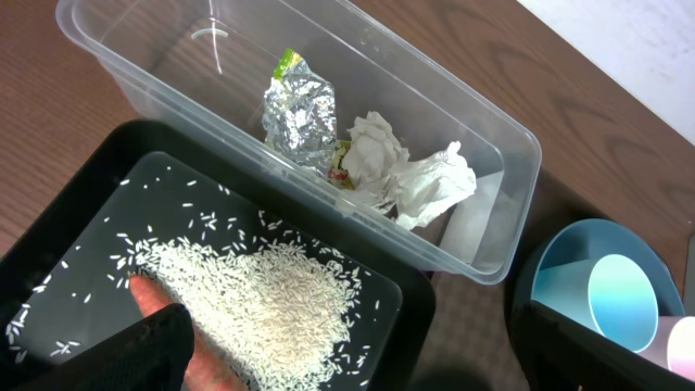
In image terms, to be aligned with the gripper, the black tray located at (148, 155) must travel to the right.
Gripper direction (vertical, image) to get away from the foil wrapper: down.
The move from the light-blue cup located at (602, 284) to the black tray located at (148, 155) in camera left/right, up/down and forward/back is 38.0 cm to the left, 10.9 cm up and 3.8 cm back.
